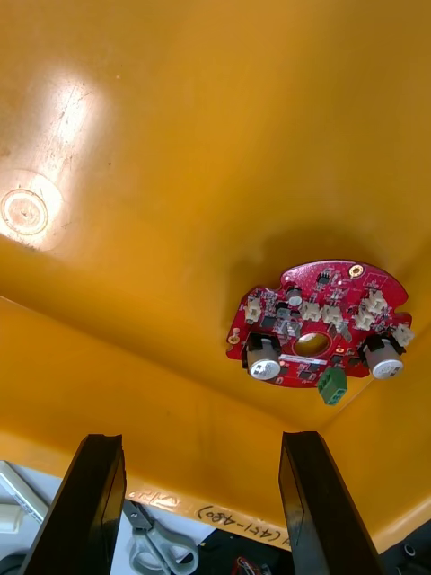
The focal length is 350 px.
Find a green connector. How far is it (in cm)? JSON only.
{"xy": [332, 384], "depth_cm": 19.2}
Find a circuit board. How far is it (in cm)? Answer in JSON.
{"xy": [338, 308], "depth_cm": 17.2}
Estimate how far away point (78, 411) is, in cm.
15.3
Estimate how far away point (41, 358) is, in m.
0.163
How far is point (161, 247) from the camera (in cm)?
16.8
